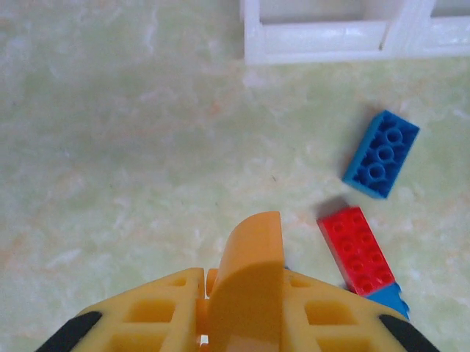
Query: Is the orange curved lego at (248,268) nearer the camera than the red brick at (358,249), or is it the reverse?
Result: The orange curved lego is nearer the lens.
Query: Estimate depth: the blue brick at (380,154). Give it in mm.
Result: 230 mm or so.
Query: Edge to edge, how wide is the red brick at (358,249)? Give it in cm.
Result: My estimate is 3.5 cm.
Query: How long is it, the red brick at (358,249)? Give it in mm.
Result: I'd say 65 mm.
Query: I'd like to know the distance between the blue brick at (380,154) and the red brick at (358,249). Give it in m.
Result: They're about 0.078 m apart.
